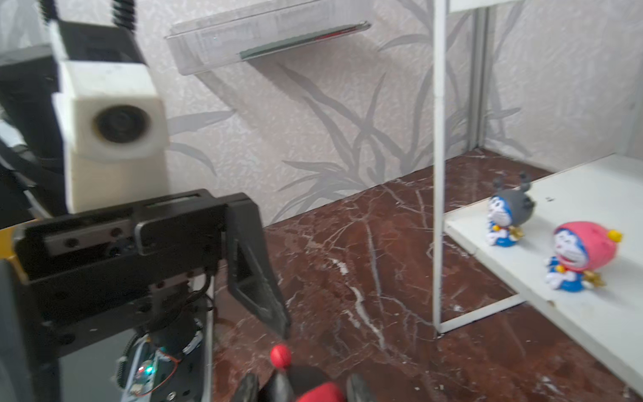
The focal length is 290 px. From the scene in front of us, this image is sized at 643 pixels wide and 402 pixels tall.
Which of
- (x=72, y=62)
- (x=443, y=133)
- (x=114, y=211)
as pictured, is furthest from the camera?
(x=443, y=133)

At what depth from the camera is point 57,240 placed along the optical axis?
0.13 m

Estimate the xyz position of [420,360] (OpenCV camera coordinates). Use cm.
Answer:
(11.8, 18.1, 34.3)

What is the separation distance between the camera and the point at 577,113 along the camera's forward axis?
23.30 inches

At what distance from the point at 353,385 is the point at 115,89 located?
126 millimetres

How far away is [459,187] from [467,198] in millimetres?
45

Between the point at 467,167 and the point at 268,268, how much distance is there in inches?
26.57

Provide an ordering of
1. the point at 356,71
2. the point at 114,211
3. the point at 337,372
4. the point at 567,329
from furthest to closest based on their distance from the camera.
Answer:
the point at 356,71 > the point at 337,372 > the point at 567,329 > the point at 114,211

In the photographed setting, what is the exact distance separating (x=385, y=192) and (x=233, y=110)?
38.8cm

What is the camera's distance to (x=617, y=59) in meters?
0.52

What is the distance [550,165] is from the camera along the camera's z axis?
66.6 centimetres

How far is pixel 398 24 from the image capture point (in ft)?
2.21

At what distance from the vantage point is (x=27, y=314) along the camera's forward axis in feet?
0.35

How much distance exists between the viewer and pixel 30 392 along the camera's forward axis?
87 mm

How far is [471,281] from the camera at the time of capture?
430 millimetres

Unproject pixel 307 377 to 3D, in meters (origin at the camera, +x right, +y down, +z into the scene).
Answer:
(-0.005, 0.050, 0.082)

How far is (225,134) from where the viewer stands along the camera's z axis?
640 millimetres

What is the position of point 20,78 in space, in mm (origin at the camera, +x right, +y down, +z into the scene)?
(-163, -62, 146)

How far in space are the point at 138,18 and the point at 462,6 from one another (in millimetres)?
569

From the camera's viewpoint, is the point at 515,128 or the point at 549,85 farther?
the point at 515,128

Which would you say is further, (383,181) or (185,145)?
(383,181)

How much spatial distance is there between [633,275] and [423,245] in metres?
0.31

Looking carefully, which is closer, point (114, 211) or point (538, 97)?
point (114, 211)
